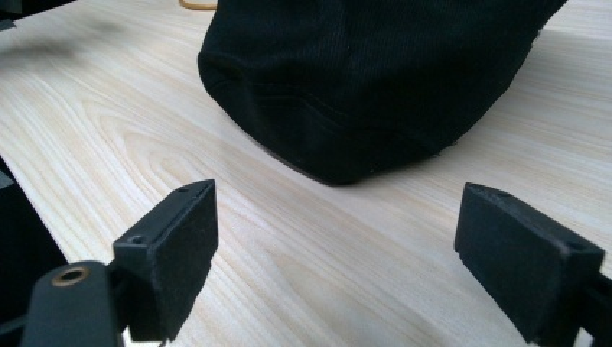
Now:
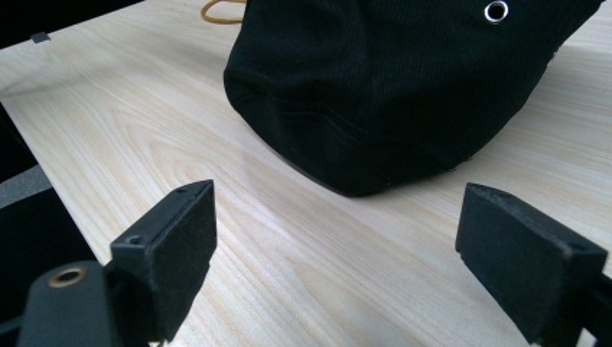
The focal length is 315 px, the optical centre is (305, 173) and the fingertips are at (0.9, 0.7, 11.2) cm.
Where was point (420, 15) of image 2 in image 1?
out of view
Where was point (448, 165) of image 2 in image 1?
[432, 150]
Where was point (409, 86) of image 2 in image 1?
[389, 65]
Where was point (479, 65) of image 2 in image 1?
[463, 44]
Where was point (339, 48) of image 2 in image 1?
[316, 26]
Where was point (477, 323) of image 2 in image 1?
[462, 311]
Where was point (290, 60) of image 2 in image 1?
[265, 40]
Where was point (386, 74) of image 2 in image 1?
[365, 53]
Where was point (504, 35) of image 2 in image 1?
[489, 10]
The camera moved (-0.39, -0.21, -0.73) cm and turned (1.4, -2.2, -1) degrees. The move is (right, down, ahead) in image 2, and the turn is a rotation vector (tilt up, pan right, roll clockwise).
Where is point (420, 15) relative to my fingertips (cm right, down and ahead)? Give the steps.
In image 1: out of view, so can't triangulate
Estimated depth ≈ 12.3 cm
Right of the camera = (x − centre x) × depth / focal length = (420 − 305) × 12.3 / 315 = 4.5 cm
Down from the camera = (y − centre y) × depth / focal length = (15 − 173) × 12.3 / 315 = -6.2 cm
From the fingertips = (right, down, depth) − fingertips = (4.5, -6.2, 12.3) − (0.9, 0.7, 11.2) = (3.6, -6.9, 1.1) cm
Between the fingers? no
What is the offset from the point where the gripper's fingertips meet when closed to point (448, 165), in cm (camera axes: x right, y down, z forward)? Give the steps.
In image 1: (432, 150)
Lens distortion: small
With the camera's turn undone = (432, 150) rotated by (-1.4, 2.2, 1) degrees = (446, 160)
Disparity in y = 160 − 165 = -5 px, too small to triangulate
Estimated depth ≈ 16.4 cm
Right of the camera = (x − centre x) × depth / focal length = (448 − 305) × 16.4 / 315 = 7.4 cm
Down from the camera = (y − centre y) × depth / focal length = (165 − 173) × 16.4 / 315 = -0.4 cm
From the fingertips = (right, down, depth) − fingertips = (7.4, -0.4, 16.4) − (0.9, 0.7, 11.2) = (6.5, -1.1, 5.2) cm
Between the fingers? no
